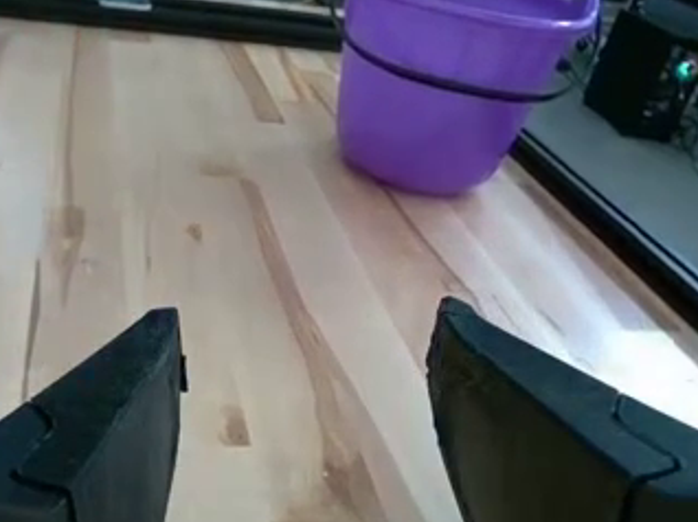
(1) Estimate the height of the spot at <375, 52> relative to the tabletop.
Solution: 93 mm.
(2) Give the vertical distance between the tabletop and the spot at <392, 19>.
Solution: 116 mm.
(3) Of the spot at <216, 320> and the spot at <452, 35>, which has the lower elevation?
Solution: The spot at <216, 320>.
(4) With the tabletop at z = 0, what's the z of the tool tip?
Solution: 147 mm.
